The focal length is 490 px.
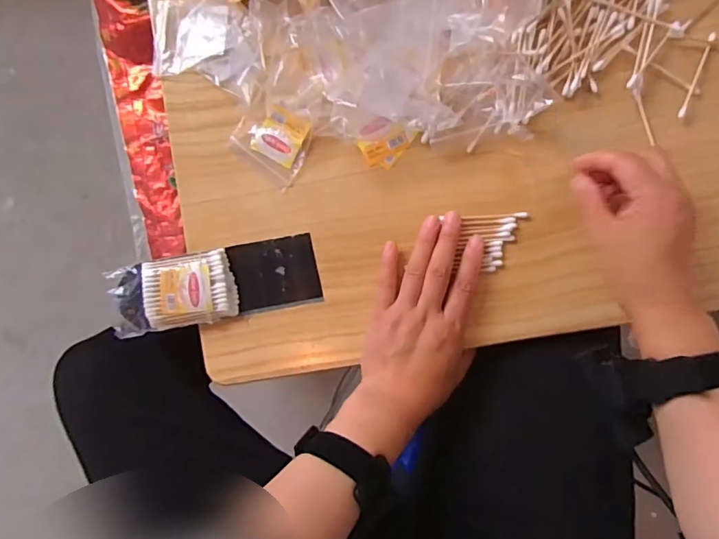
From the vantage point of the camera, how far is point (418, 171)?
1.337ft

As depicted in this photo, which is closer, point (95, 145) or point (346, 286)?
point (346, 286)

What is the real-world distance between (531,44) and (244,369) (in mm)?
361

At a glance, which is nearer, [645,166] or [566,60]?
[645,166]

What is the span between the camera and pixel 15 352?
106.1cm

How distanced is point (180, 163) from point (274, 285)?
138mm

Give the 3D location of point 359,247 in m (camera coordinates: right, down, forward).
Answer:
(0.000, -0.018, 0.417)

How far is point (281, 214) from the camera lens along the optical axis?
0.424 metres

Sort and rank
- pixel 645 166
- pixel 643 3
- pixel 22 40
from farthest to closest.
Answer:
pixel 22 40 → pixel 643 3 → pixel 645 166

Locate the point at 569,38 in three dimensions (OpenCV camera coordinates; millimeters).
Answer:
(168, -184, 382)

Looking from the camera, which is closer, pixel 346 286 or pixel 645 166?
pixel 645 166

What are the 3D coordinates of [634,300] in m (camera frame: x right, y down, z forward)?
(0.184, 0.021, 0.319)

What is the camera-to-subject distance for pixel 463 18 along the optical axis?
36.8cm

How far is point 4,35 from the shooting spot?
1080 mm

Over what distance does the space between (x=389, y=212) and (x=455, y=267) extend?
7.3 cm

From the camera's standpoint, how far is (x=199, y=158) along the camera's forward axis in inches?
17.12

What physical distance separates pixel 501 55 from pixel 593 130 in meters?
0.097

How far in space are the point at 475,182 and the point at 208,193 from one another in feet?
0.760

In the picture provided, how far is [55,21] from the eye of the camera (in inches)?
42.75

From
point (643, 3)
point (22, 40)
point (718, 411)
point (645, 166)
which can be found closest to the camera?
point (718, 411)

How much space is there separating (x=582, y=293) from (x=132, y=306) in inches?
14.95

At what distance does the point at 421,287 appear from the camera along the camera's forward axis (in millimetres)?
386

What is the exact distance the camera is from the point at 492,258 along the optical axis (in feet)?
1.297
